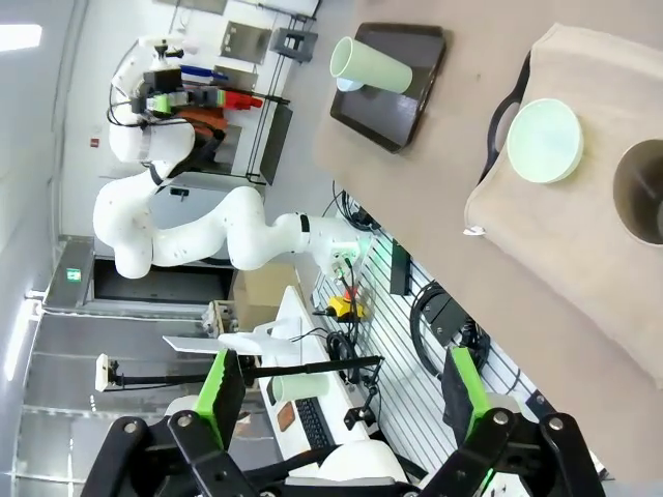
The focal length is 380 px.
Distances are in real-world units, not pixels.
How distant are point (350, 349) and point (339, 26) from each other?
9.775ft

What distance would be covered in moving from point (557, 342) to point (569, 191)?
0.20 metres

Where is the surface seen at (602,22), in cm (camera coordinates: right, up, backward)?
(37.7, 33.0, -34.8)

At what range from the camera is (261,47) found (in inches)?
141.07

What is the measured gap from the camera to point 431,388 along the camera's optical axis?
0.82 metres

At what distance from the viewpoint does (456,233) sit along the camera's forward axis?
61.8 cm

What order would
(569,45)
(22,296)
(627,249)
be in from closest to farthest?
(627,249)
(569,45)
(22,296)

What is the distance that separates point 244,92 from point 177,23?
1116 millimetres

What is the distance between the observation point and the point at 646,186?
258 millimetres

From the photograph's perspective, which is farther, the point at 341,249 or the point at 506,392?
the point at 341,249

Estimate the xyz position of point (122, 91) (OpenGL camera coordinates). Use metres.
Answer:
(-0.350, 0.277, -0.513)

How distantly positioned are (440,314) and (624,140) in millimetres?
550

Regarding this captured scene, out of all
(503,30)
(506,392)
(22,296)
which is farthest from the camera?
(22,296)

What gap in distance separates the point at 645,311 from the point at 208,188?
412.2 centimetres

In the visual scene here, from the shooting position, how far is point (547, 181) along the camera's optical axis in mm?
408

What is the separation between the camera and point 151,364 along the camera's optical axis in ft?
10.56

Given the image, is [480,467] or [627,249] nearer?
[480,467]

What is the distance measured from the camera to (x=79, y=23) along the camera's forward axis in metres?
2.51

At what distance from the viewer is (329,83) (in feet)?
9.71

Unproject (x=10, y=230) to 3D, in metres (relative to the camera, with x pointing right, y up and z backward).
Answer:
(-2.588, 0.220, -2.201)

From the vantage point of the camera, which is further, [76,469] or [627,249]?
[76,469]

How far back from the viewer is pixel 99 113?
10.567ft

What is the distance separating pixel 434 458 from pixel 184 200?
377.8cm
